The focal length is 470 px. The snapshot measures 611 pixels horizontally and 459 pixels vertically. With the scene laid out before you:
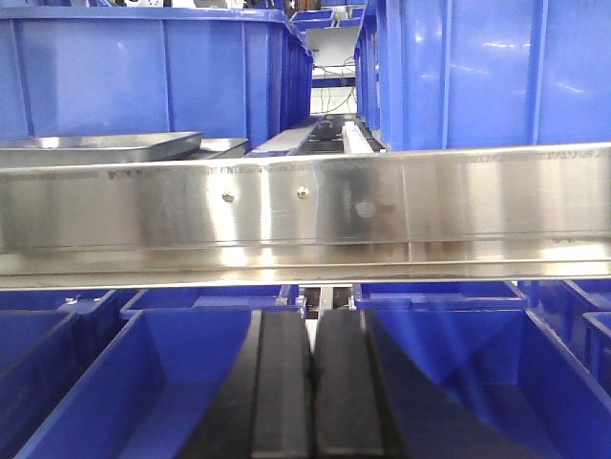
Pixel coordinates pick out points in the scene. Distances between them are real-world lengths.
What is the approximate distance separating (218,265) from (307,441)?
0.29 m

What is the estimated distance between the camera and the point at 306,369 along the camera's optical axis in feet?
0.30

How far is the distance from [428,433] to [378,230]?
0.27 metres

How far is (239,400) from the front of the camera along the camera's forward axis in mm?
83

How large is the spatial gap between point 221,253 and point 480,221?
18.8 cm

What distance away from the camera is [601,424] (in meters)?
0.58

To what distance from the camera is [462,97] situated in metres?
0.35

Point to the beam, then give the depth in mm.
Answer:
(305, 215), 343 mm

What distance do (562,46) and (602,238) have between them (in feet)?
0.45

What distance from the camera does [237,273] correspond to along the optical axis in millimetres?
360

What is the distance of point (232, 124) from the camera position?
60.4 centimetres

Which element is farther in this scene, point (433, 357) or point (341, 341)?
point (433, 357)

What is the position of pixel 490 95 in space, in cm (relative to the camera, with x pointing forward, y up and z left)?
(34.5, 8.7, -13.5)

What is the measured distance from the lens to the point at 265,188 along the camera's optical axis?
34.1 centimetres

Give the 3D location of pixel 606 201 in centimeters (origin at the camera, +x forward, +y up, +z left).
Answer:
(26.5, 0.7, -16.8)

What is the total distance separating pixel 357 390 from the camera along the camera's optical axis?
0.08 meters

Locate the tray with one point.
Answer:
(96, 147)

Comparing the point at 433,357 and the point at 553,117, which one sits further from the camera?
the point at 433,357

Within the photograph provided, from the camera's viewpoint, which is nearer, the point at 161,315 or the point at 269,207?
the point at 269,207
